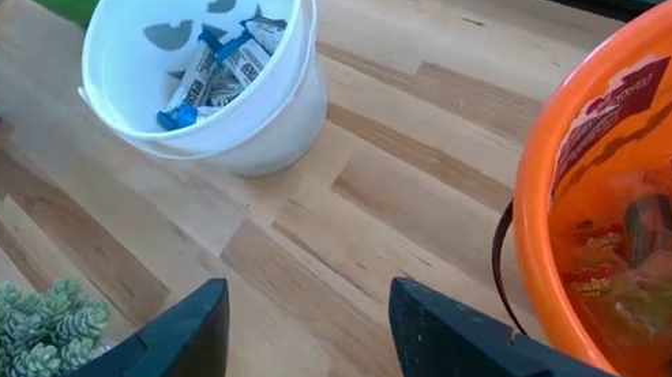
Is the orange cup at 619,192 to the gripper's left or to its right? right
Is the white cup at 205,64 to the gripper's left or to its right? left
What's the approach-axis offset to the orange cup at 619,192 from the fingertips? 127 mm
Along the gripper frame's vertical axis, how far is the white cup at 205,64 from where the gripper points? 49 mm up
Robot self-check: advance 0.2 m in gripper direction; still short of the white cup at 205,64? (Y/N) Y
